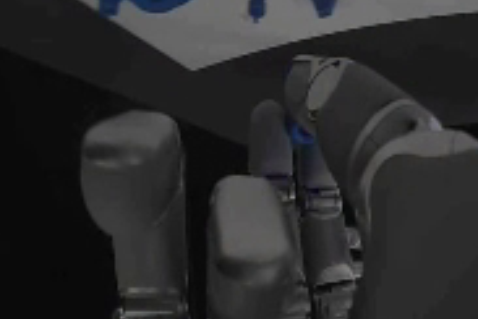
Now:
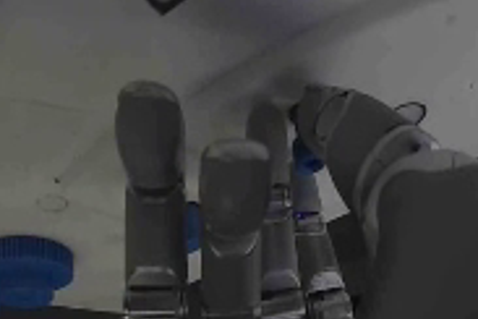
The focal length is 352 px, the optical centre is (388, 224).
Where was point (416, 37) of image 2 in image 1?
out of view
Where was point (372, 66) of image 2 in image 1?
out of view
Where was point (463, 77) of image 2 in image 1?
out of view
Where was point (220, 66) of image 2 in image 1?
out of view
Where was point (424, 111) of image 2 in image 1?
out of view
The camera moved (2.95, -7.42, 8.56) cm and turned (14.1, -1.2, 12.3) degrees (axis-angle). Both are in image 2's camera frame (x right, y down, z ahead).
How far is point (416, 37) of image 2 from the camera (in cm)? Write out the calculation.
In image 1: out of view, so can't triangulate
Depth ≈ 12.2 cm
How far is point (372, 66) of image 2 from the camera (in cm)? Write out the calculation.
In image 1: out of view, so can't triangulate
Depth ≈ 12.6 cm
